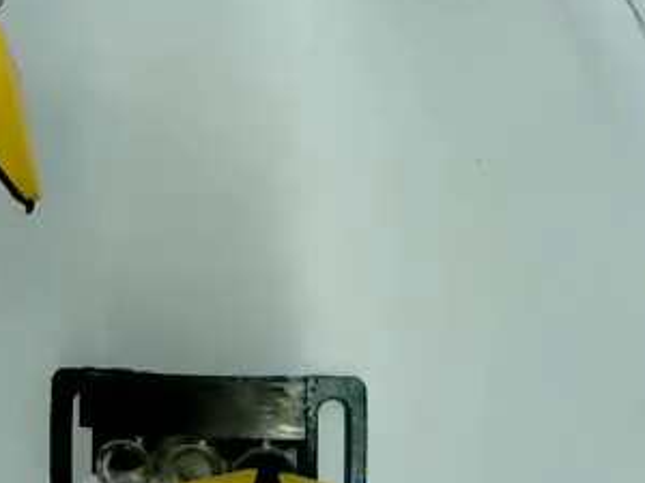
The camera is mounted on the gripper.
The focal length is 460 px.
Relative to the camera, pixel (562, 172) sits at a depth of 24 cm.
Seen from the camera, pixel (115, 155) lies at a depth of 21 cm.
Between pixel (293, 256) and pixel (590, 209), the one that lies farther from the camera is pixel (590, 209).
Pixel (115, 155) and pixel (590, 209) sit about 26 cm from each other.
